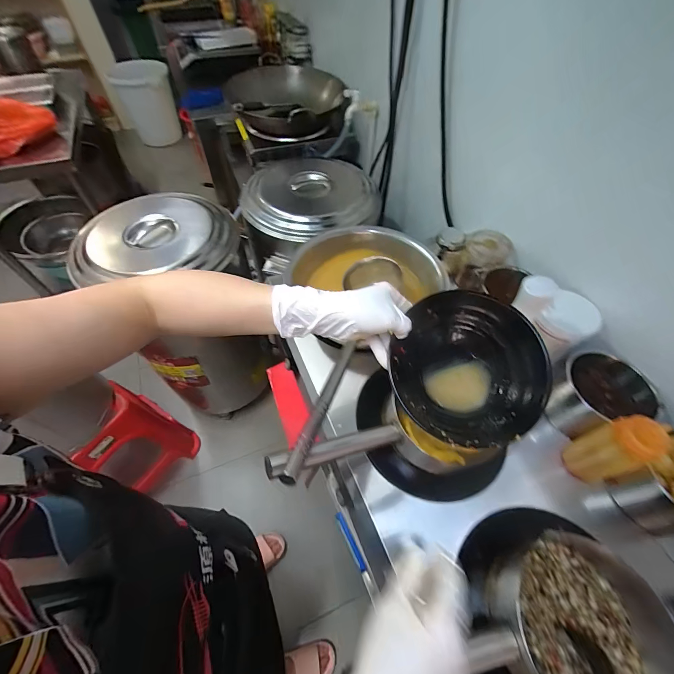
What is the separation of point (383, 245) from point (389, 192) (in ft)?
1.67

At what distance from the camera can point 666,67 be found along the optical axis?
81.4 cm

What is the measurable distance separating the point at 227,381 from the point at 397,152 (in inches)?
40.09

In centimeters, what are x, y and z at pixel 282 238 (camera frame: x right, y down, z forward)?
(-15.6, -28.4, 92.6)

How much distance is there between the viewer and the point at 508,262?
778 millimetres

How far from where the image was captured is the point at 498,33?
83.0 cm

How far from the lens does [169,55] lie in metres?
2.01

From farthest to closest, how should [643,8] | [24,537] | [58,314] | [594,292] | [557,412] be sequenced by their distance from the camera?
[594,292], [643,8], [557,412], [58,314], [24,537]

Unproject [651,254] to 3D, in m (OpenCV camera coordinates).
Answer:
(0.952, -0.249, 0.976)

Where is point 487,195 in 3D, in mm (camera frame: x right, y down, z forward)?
(539, -506, 1154)

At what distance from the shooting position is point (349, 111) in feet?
3.89

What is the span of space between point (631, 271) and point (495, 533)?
0.98 m

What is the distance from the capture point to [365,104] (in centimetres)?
114.4

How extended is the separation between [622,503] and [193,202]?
4.041 ft

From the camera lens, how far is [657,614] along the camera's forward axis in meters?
0.45

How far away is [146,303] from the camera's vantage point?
1.099 feet

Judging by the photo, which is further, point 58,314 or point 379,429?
point 379,429

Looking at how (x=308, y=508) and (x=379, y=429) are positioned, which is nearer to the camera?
(x=379, y=429)

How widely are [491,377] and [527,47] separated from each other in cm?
98.2

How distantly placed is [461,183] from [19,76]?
6.371 ft

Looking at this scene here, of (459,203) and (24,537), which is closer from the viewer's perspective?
(24,537)

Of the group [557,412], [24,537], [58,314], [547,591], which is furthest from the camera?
[557,412]

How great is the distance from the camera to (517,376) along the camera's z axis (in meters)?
0.42
